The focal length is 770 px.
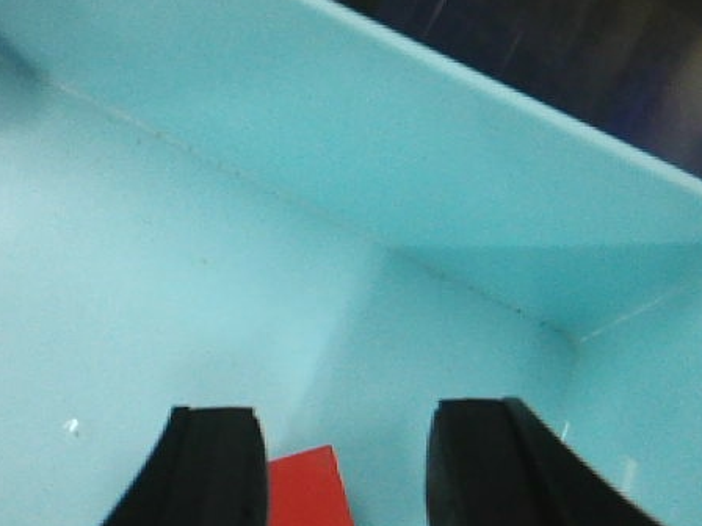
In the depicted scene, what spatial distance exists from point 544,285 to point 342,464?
3.78 inches

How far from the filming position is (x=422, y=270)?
0.304 metres

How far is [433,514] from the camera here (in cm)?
11.2

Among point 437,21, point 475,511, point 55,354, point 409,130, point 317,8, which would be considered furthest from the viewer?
point 437,21

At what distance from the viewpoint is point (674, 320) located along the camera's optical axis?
0.244 meters

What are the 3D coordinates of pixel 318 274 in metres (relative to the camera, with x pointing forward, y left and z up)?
(0.294, 0.012, -0.004)

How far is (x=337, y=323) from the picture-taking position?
0.289m

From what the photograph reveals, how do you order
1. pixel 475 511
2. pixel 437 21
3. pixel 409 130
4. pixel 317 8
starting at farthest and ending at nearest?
pixel 437 21 → pixel 409 130 → pixel 317 8 → pixel 475 511

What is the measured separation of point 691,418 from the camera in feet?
0.703

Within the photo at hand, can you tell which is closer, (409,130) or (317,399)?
(409,130)

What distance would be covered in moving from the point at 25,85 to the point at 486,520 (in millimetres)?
264

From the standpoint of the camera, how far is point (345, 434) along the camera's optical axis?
0.273 metres

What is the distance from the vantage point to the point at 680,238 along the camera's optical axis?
232 mm

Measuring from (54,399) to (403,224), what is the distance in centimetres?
13.4

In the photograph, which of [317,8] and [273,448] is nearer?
[317,8]

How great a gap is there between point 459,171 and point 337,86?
0.046 m

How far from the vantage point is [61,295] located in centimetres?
27.0

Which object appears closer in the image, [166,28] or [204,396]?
[166,28]

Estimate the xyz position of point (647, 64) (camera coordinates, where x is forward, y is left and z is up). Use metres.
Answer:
(0.377, -0.144, 0.096)

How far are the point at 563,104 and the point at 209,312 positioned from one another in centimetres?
19.0

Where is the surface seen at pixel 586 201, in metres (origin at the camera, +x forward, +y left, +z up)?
(0.233, -0.071, 0.019)

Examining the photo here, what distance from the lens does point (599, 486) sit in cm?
9.0

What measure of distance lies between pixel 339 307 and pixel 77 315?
0.093 m
